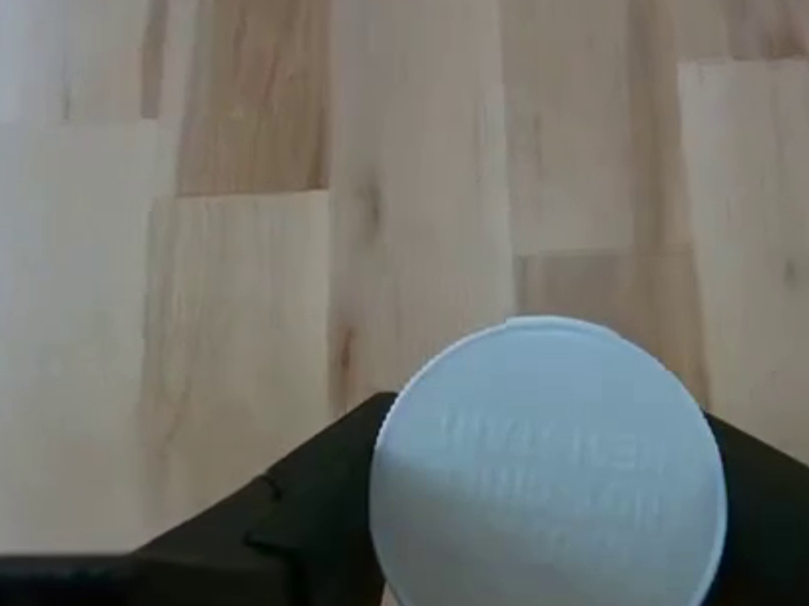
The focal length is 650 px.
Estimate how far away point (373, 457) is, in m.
0.082
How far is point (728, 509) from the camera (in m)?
0.079
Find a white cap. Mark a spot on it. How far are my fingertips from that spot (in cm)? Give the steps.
Where the fingertips would meet: pixel (539, 433), depth ≈ 11.0 cm
White cap: pixel (550, 493), depth ≈ 7.9 cm
Forward = object depth - fingertip depth = 7.9 - 11.0 = -3.1 cm
Right of the fingertips ≈ -0.1 cm
Down from the fingertips ≈ 0.2 cm
Total distance = sqrt(forward^2 + right^2 + down^2) = sqrt((-3.1)^2 + (-0.1)^2 + 0.2^2) = 3.1 cm
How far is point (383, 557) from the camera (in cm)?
7.8
